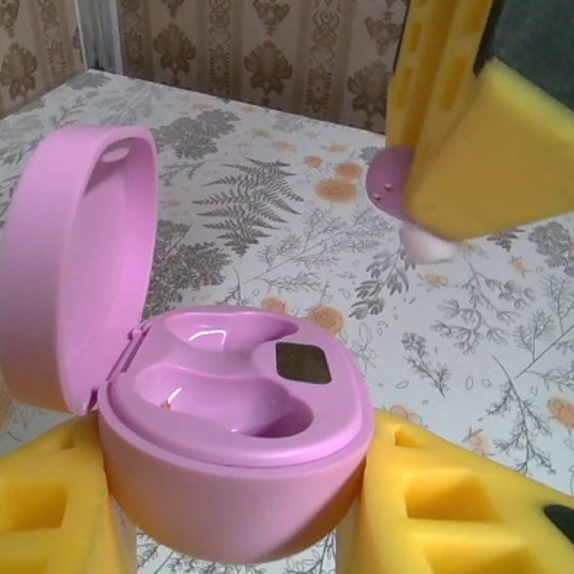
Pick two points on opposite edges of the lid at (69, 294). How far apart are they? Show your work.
Physical size: about 3.6 cm
Opposite edges: (51, 407), (97, 127)
Size in pixels = sqrt((97 - 51)^2 + (407 - 127)^2) = 284 px
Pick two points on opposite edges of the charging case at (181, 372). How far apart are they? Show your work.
Physical size: about 5.6 cm
Opposite edges: (16, 192), (328, 532)
Size in pixels = sqrt((328 - 16)^2 + (532 - 192)^2) = 461 px
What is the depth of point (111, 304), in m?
0.10
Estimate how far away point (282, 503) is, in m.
0.07
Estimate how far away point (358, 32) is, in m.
0.66
